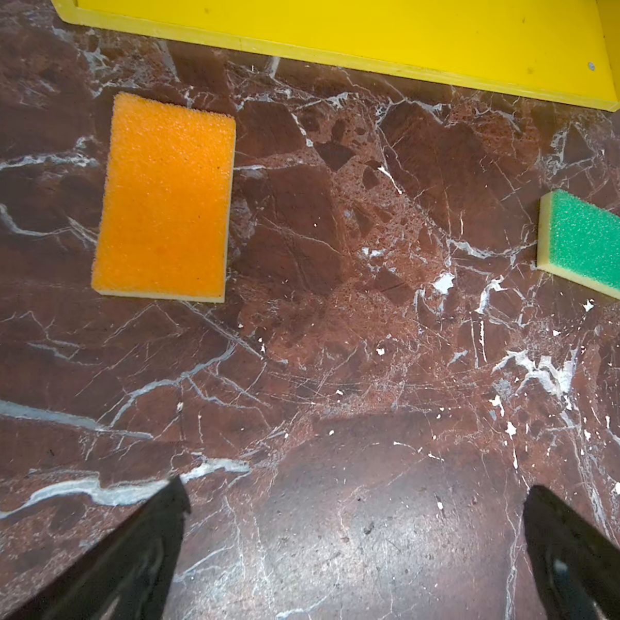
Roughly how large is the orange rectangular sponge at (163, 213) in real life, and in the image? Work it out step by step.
Actual span ≈ 11.6 cm
Edge pixels: (157, 297), (173, 105)
Span in the image = √((173 - 157)² + (297 - 105)²) = 193 px
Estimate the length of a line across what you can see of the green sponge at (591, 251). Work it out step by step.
Actual span ≈ 7.2 cm
Edge pixels: (579, 283), (607, 211)
Span in the image = √((607 - 579)² + (283 - 211)²) = 77 px
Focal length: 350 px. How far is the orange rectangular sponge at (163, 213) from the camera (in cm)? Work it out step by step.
Depth = focal length · actual span / span in the image = 350 · 11.6 / 193 = 21.0 cm
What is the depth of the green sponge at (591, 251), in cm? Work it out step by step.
Depth = focal length · actual span / span in the image = 350 · 7.2 / 77 = 32.7 cm
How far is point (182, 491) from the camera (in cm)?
9.9
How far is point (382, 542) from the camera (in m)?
0.239
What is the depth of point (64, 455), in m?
0.193
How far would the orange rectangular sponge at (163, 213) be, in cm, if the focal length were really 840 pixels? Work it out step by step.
Depth = focal length · actual span / span in the image = 840 · 11.6 / 193 = 50.5 cm
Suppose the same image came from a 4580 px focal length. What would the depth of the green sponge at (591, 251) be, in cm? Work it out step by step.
Depth = focal length · actual span / span in the image = 4580 · 7.2 / 77 = 428.3 cm
